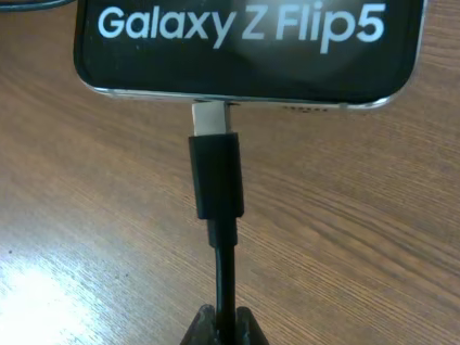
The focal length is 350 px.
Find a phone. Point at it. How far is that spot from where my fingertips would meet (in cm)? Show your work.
Where the fingertips would meet: at (229, 323), depth ≈ 9.5 cm
Phone: at (290, 52), depth ≈ 6.7 cm
Forward = object depth - fingertip depth = 6.7 - 9.5 = -2.8 cm
Right of the fingertips ≈ 1.2 cm
Down from the fingertips ≈ -6.2 cm
Distance = √(forward² + right² + down²) = √((-2.8)² + 1.2² + (-6.2)²) = 6.9 cm
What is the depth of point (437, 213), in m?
0.248
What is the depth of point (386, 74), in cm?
6.3
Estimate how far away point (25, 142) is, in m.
0.416
